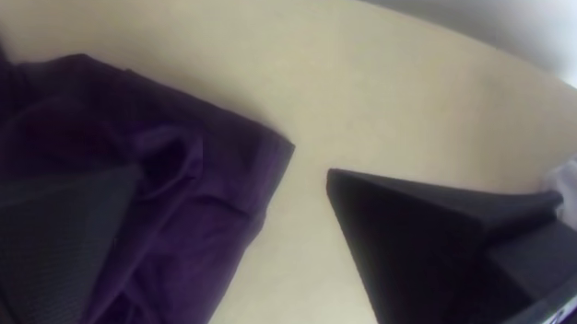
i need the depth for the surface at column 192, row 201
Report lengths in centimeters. Around 16.2 cm.
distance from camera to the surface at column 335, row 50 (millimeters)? Around 224 mm.
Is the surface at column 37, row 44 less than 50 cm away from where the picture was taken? Yes.
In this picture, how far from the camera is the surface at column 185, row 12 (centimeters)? Around 22.9 cm.
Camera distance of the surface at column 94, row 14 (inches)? Around 8.9 in.
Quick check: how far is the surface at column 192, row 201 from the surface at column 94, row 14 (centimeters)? Around 20.8 cm.
